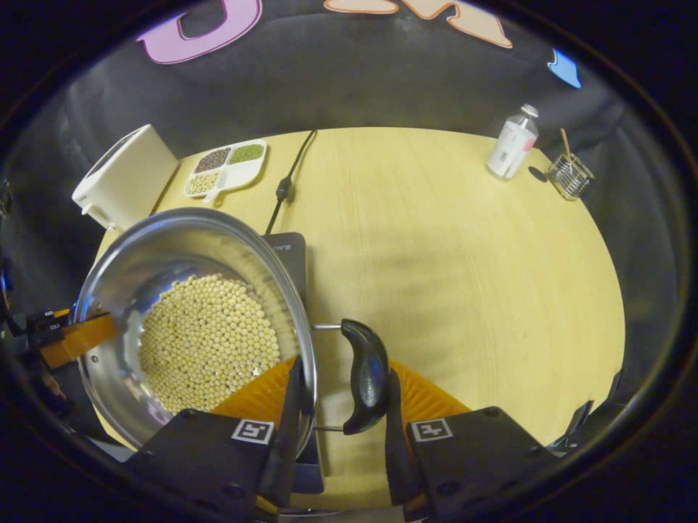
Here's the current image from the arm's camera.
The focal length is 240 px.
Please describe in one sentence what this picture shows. A gripper with orange fingers is positioned at the black handle of a metal pot containing pale round beans, on a light wooden table that also holds a white appliance, a divided dish, a bottle and a small wire holder.
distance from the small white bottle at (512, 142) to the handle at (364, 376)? 43.5 cm
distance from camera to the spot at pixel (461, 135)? 43.7 cm
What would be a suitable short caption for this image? A robotic gripper at the handle of a metal pot of beans on a wooden table.
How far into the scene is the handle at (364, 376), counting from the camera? 10.8 cm
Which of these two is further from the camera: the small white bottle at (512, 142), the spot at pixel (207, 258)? the small white bottle at (512, 142)
